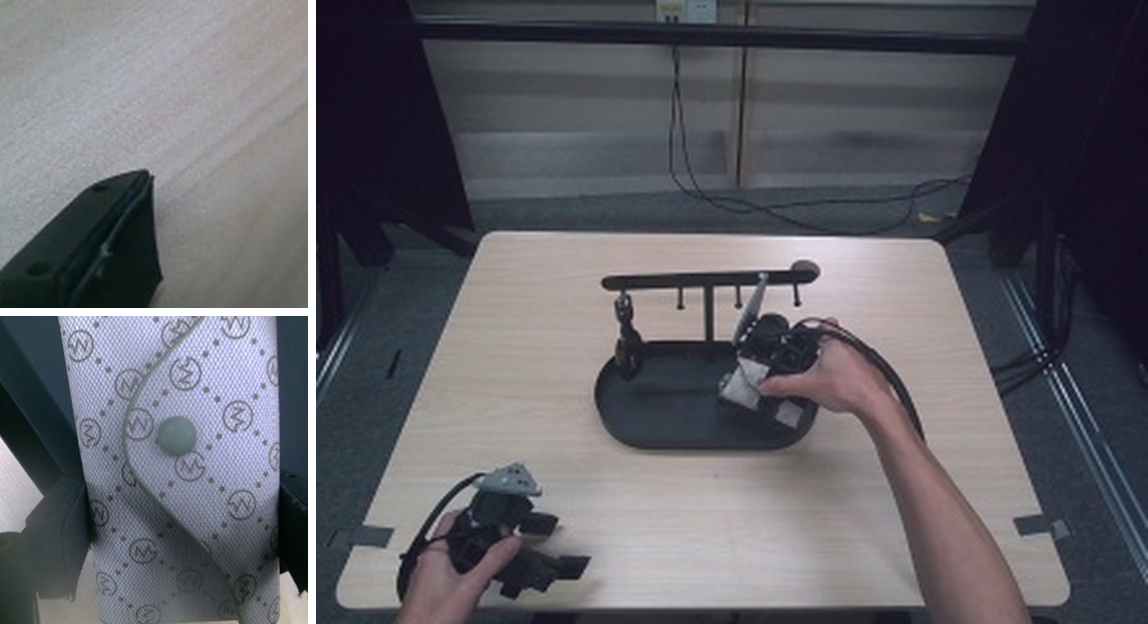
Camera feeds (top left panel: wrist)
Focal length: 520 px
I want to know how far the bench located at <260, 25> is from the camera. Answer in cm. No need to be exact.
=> It's 13 cm away.
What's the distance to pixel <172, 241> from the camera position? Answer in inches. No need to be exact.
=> The depth is 4 in.
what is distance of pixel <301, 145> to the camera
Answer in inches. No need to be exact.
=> It's roughly 5 in from the lens.
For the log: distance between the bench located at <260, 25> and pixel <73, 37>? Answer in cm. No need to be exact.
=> Somewhere around 4 cm.
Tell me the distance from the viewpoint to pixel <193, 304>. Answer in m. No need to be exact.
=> Estimated at 0.11 m.
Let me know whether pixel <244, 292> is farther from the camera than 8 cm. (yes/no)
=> yes
